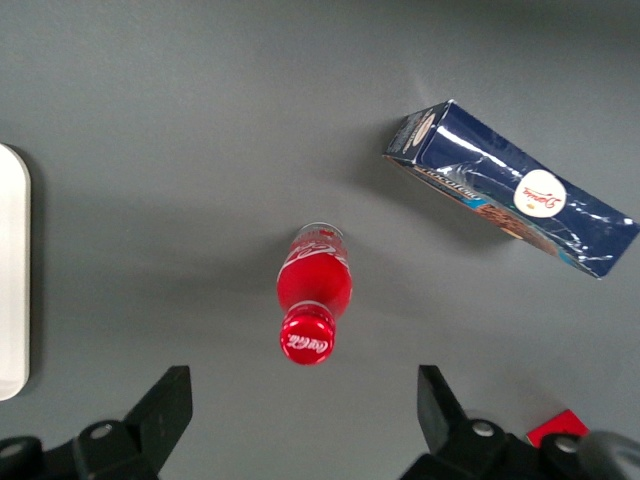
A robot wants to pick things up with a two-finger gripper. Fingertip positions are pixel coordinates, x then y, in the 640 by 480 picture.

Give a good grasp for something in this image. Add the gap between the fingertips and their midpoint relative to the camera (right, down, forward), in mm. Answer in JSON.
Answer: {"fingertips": [[266, 314], [352, 319]], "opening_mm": 50, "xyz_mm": [-9, 45, 225]}

